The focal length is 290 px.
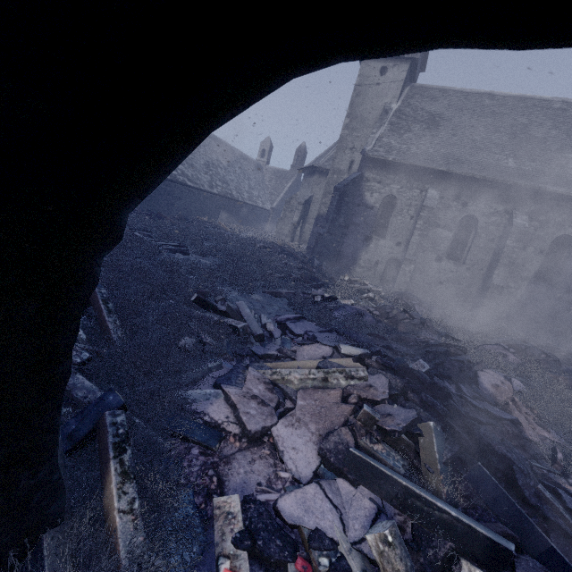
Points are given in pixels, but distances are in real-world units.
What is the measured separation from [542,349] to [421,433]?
8.75 metres

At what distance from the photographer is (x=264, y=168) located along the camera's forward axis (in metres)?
42.7

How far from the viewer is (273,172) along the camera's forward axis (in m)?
41.9

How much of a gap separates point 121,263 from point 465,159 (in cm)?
1764

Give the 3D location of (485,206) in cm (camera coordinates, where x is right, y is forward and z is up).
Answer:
(1068, 1530, 428)

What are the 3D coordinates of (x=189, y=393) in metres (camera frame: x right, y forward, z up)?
(-1.17, 3.46, -1.30)

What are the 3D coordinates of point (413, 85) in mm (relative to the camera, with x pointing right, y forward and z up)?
(8621, 19359, 13582)

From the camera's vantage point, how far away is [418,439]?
316 cm

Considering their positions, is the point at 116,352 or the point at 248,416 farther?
the point at 116,352

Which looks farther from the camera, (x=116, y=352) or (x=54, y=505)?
(x=116, y=352)

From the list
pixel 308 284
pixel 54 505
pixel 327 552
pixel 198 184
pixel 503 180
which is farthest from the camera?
pixel 198 184

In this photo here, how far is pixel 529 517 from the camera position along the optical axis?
262 cm

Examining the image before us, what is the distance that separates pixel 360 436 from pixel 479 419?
2.04 m

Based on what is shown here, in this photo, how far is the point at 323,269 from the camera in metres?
14.9

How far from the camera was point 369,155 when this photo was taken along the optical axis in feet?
53.8

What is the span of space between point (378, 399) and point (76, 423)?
324cm

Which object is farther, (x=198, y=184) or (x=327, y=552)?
(x=198, y=184)

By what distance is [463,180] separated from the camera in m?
15.5

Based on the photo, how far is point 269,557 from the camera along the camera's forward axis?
6.73 ft

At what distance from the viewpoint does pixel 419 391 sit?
3881 millimetres

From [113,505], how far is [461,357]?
6.00 metres

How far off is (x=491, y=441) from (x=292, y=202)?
26798mm

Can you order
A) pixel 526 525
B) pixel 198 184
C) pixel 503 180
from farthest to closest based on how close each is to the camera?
pixel 198 184, pixel 503 180, pixel 526 525
